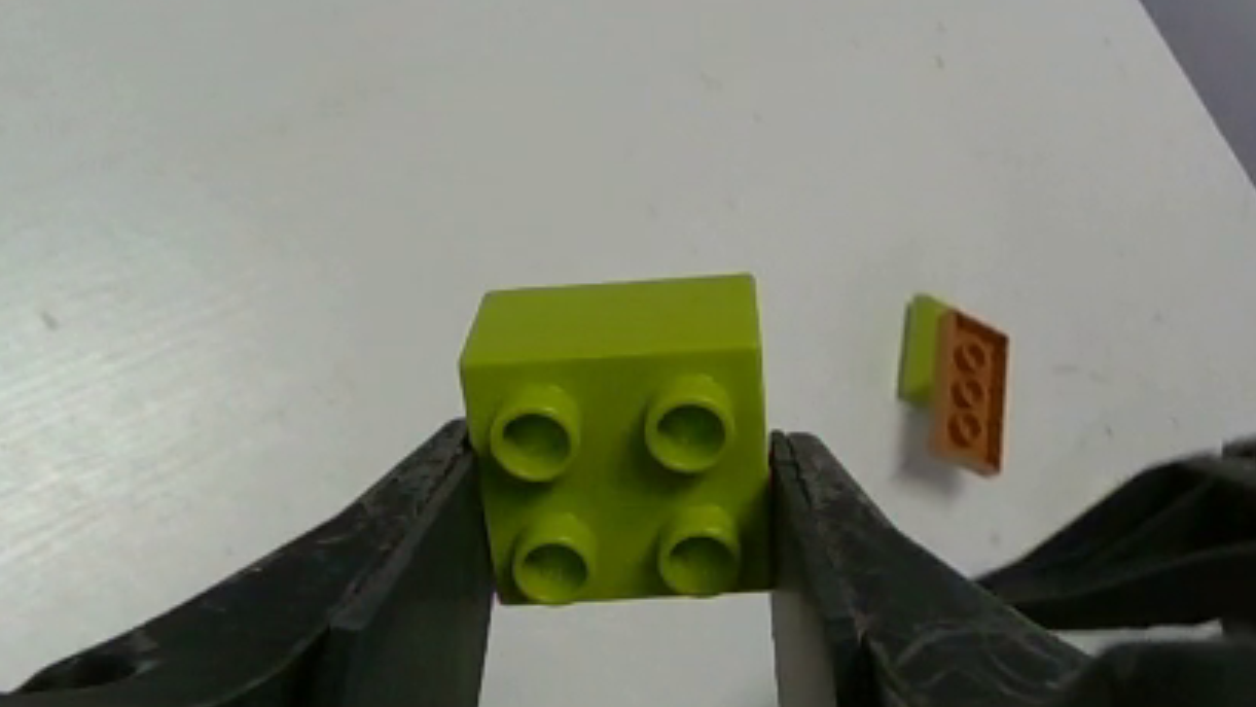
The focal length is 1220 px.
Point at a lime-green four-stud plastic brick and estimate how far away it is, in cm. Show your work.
Pixel: (615, 393)
Edge pixels: (606, 284), (625, 598)
Size in pixels = sqrt((625 - 606)^2 + (598 - 284)^2) = 315 px
Actual size ≈ 3.5 cm
Depth = focal length * actual size / size in pixels = 1220 * 3.5 / 315 = 13.6 cm
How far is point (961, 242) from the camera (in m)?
0.567
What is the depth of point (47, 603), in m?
0.330
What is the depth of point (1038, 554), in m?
0.313
